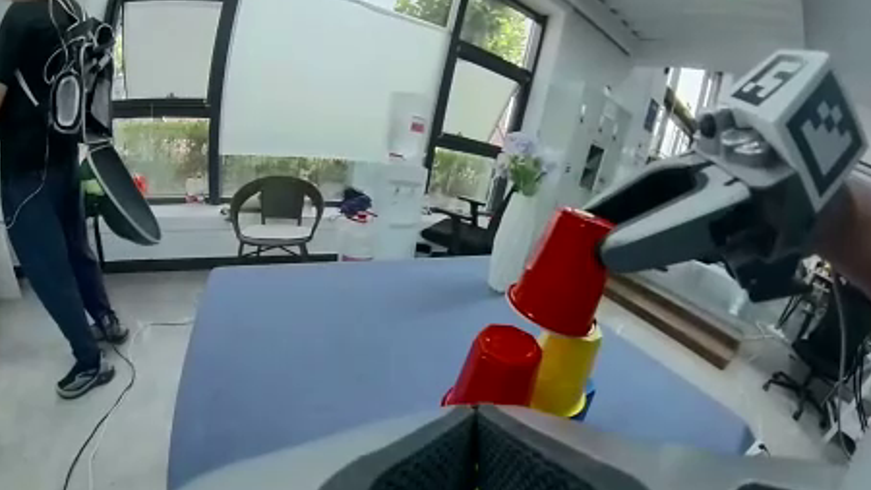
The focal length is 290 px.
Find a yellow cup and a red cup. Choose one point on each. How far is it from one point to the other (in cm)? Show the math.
Yellow cup: pixel (566, 368), depth ≈ 23.7 cm
Red cup: pixel (558, 293), depth ≈ 19.1 cm
Difference across the image ≈ 7.4 cm
Depth difference = 23.7 − 19.1 = 4.6 cm
Straight-line distance = √(difference across the image² + depth difference²) = √(7.4² + 4.6²) = 8.7 cm
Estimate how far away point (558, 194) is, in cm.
259.4
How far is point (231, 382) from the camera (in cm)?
26.1
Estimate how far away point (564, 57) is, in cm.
244.9
